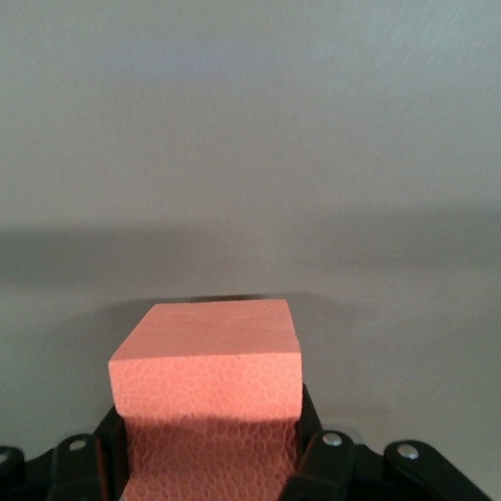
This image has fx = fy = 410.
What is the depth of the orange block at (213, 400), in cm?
12.5
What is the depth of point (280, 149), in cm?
18.6
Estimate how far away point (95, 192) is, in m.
0.188
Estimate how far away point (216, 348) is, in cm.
12.5
